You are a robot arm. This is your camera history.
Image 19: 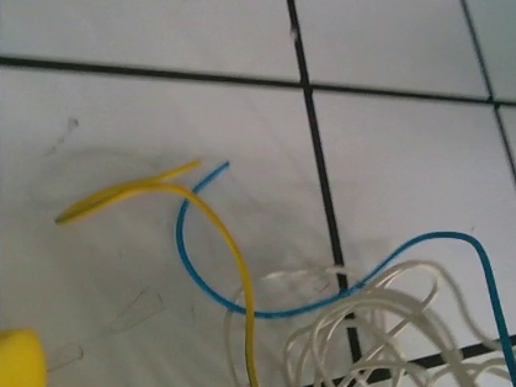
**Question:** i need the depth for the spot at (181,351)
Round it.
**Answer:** 13 centimetres.

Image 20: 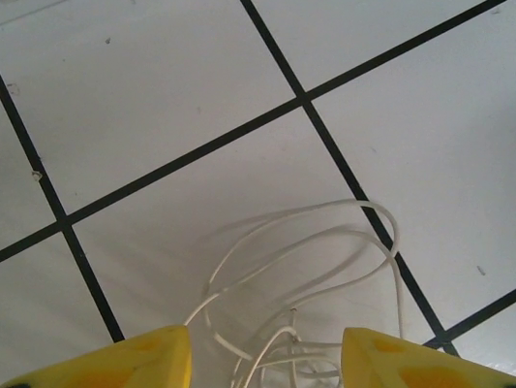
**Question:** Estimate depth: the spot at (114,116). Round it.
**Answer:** 14 centimetres.

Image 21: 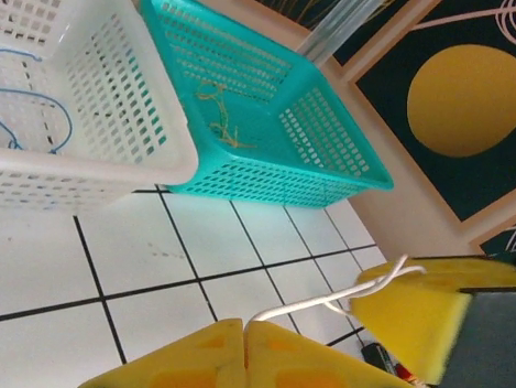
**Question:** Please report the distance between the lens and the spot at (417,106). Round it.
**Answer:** 74 centimetres.

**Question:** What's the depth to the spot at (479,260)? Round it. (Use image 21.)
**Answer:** 19 centimetres.

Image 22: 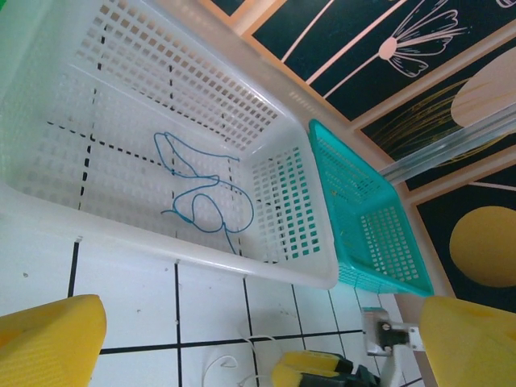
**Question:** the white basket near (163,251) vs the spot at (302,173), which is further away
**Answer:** The spot at (302,173).

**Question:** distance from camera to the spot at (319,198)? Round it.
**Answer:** 41 centimetres.

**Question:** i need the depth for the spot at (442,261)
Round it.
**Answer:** 75 centimetres.

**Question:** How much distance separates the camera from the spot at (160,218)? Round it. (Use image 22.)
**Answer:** 34 centimetres.

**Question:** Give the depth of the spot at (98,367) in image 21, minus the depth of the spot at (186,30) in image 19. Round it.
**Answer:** 13 centimetres.

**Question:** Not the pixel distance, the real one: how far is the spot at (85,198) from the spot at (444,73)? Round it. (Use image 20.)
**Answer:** 14 centimetres.

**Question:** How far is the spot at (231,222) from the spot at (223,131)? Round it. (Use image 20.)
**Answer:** 3 centimetres.

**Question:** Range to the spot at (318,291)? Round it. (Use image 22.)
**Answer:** 51 centimetres.

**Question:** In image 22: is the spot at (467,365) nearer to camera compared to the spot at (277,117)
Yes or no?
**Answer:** Yes.

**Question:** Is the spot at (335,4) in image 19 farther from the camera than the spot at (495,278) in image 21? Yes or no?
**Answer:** Yes.

